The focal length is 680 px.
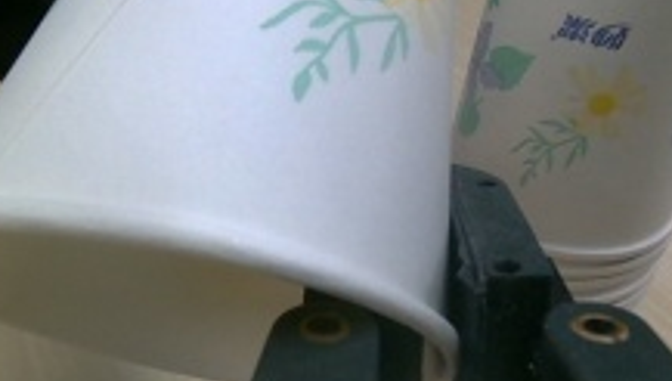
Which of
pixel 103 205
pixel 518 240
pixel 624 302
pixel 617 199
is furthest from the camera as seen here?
pixel 624 302

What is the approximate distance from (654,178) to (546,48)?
46 mm

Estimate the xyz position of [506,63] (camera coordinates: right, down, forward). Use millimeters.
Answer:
(41, -31, 161)

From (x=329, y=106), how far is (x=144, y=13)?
0.023 meters

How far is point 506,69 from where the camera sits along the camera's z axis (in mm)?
161

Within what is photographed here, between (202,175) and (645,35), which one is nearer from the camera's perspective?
(202,175)

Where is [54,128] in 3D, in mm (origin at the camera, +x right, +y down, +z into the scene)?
(-28, -6, 68)

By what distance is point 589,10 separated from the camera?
143 millimetres

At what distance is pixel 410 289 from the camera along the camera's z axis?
7.7 cm

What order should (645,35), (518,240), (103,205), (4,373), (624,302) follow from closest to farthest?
1. (103,205)
2. (518,240)
3. (645,35)
4. (624,302)
5. (4,373)

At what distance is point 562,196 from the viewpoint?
0.167 metres

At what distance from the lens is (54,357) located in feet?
0.872

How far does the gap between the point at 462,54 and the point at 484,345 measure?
0.417m

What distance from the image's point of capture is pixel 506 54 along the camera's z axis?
0.160 m

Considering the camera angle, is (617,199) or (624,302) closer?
(617,199)

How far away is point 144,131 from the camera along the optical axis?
2.63 inches

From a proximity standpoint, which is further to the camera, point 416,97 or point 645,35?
point 645,35

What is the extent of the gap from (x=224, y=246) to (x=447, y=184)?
40mm

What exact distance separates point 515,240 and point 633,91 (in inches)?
3.41

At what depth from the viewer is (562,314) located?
7.2 cm

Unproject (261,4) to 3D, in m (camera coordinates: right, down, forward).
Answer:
(-0.008, -0.021, 0.076)

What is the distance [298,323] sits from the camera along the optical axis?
0.234ft

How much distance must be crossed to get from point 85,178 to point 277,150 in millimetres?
19
